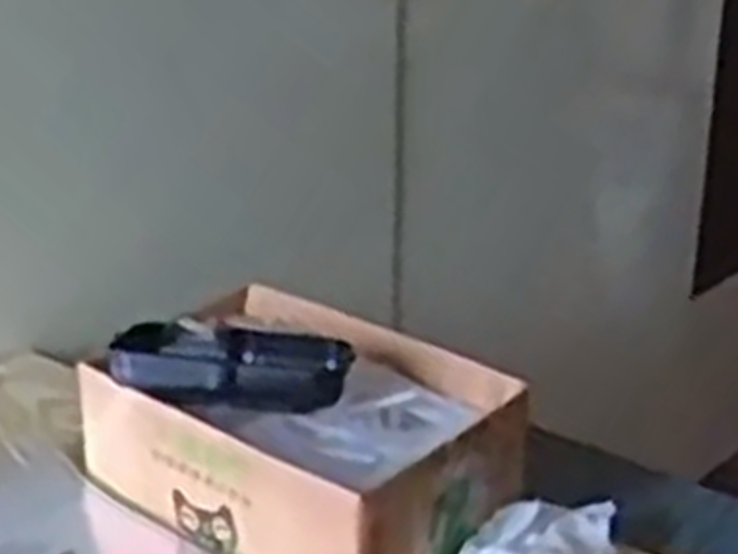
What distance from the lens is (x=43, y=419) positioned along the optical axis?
0.805 meters

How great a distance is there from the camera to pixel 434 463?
64.7cm

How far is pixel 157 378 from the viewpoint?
0.673 metres

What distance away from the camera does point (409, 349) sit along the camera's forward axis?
728mm

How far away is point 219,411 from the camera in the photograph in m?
0.668

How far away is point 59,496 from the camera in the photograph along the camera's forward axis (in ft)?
2.293

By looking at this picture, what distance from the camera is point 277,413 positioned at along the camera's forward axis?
0.676 metres

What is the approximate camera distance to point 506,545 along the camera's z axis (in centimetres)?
68.3
